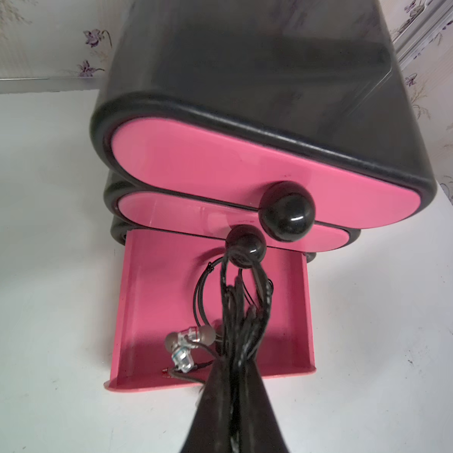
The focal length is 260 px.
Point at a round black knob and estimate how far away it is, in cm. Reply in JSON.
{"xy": [286, 213], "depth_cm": 12.8}
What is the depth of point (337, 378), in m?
0.282
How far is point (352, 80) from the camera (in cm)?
15.0
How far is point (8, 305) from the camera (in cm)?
20.5
